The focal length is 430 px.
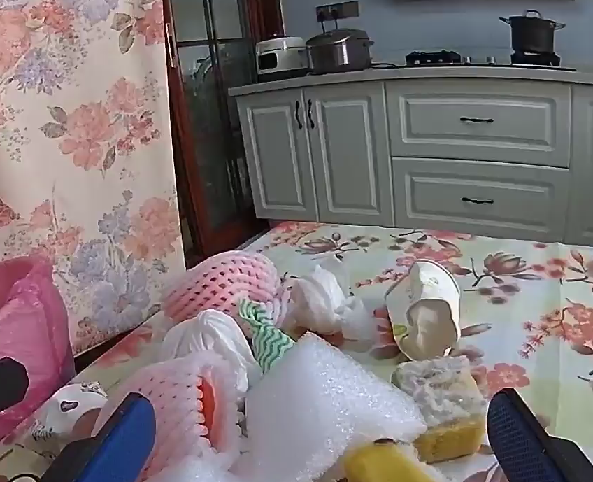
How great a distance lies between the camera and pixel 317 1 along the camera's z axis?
218.3 cm

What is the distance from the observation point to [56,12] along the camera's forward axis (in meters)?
0.554

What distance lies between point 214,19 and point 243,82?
418mm

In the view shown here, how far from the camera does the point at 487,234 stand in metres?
1.651

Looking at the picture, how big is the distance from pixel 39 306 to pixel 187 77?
6.442 ft

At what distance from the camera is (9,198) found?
531mm

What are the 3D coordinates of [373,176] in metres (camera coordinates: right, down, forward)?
(0.328, -0.281, 1.837)

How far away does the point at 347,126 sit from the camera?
5.935 ft

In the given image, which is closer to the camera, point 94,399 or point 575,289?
point 94,399

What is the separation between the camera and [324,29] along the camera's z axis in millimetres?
2225

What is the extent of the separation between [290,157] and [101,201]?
1405mm

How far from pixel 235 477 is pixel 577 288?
35.4 cm

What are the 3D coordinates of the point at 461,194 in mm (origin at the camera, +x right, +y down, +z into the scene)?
(662, -199, 1653)

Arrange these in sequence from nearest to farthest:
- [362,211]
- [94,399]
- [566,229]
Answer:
[94,399] < [566,229] < [362,211]

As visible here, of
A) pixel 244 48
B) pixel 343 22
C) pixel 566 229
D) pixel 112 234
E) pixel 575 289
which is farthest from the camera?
pixel 244 48

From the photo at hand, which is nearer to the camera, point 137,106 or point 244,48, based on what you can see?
point 137,106

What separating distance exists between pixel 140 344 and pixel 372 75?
1.549 m

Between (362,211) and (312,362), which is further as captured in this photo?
(362,211)

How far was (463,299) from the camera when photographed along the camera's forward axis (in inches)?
14.43

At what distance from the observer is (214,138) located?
2285 mm

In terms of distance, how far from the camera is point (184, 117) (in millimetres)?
1993

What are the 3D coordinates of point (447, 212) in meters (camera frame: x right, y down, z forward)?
(0.621, -0.126, 1.713)

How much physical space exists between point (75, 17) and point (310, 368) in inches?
27.65
